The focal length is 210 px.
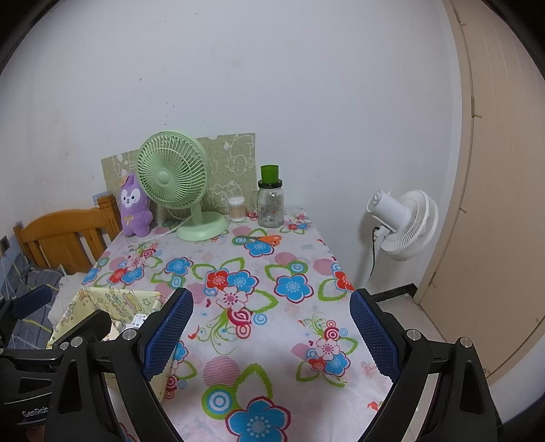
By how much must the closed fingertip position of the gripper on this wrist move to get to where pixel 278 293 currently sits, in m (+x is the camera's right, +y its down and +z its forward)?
(0.015, 0.084, 0.278)

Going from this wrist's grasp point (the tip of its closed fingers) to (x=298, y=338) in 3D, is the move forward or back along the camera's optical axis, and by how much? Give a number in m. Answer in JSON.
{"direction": "forward", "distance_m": 0.183}

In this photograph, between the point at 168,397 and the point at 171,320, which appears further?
the point at 168,397

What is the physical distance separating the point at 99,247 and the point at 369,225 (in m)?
1.210

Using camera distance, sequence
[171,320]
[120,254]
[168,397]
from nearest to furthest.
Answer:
[171,320], [168,397], [120,254]

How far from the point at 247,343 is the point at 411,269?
48.18 inches

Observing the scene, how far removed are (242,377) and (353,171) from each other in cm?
75.2

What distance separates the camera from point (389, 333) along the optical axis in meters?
0.064

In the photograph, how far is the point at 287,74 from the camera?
53.8 centimetres

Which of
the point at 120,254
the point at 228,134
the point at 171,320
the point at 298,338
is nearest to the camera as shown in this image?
the point at 171,320

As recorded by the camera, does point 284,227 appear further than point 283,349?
Yes

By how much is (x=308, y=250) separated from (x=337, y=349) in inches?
11.09

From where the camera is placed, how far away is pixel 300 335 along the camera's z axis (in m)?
0.319

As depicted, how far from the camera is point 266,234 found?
24.02 inches

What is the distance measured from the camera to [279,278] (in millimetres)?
444

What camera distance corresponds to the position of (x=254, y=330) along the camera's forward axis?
0.329 m

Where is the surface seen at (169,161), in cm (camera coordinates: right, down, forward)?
(-23.9, -16.9, 43.1)

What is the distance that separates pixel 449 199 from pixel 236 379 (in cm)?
129.5

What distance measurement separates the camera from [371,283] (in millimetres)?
1103

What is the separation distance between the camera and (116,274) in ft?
1.462

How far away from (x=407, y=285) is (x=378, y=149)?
0.981 m

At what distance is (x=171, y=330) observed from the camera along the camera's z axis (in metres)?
0.078

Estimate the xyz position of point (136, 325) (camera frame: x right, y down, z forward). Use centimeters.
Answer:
(-21.1, 14.5, 25.5)

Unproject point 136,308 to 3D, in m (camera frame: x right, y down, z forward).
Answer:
(-0.224, 0.126, 0.283)

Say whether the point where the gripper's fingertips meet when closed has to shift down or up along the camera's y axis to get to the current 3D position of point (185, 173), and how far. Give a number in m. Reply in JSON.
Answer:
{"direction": "up", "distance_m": 0.177}

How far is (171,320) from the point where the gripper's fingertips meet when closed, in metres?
0.067

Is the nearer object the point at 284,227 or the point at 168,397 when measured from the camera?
the point at 168,397
